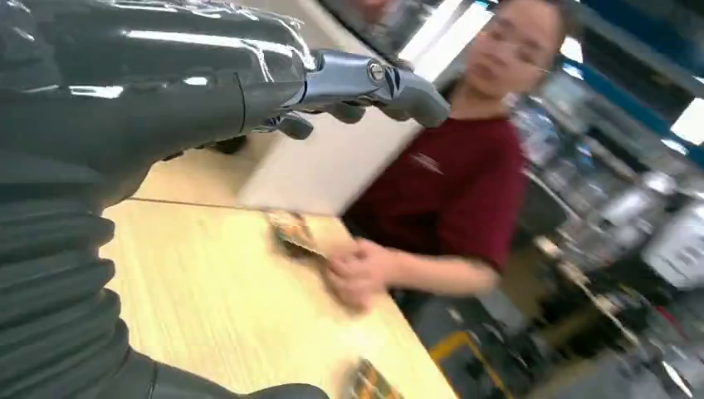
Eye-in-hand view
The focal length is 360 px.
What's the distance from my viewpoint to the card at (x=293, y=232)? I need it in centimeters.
around 45.0 centimeters
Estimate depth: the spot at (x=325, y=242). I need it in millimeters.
around 500 millimeters
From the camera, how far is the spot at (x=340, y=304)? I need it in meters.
around 0.427 meters
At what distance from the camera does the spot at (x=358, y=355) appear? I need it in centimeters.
around 38.5 centimeters
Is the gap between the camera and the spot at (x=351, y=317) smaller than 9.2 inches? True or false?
false
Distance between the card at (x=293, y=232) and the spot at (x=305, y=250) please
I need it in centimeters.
around 2.8 centimeters
